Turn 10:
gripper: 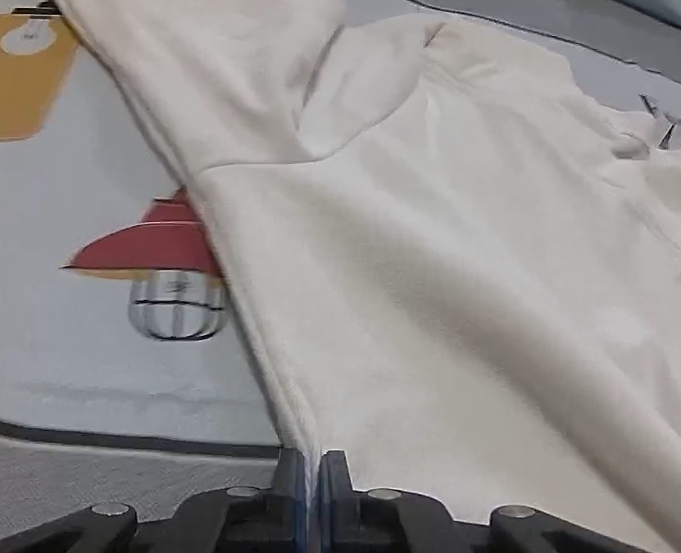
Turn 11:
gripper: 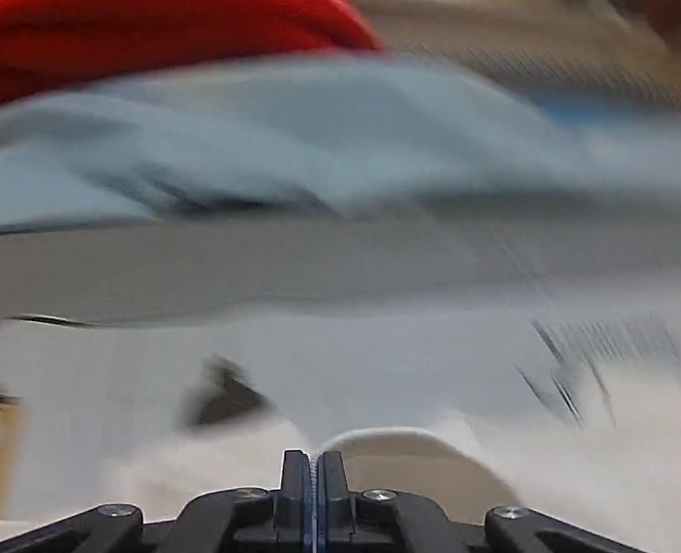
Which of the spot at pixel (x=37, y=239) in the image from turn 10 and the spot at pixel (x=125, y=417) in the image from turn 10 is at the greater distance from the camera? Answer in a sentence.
The spot at pixel (x=37, y=239) in the image from turn 10 is the more distant one.
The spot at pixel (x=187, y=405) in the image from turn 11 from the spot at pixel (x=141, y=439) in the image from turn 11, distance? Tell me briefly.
Roughly 0.033 metres.
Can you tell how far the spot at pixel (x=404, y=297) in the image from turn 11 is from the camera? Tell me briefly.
Roughly 0.405 metres from the viewpoint.
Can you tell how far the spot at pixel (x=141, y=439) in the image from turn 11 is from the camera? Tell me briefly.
0.301 metres, roughly.
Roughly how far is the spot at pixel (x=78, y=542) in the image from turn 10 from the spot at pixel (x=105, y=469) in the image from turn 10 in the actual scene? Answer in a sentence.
It's about 0.060 metres.
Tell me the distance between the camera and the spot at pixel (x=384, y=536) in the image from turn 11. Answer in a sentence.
The camera is 0.104 metres from the spot at pixel (x=384, y=536) in the image from turn 11.
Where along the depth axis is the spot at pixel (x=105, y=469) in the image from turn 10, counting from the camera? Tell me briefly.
Around 0.139 metres.
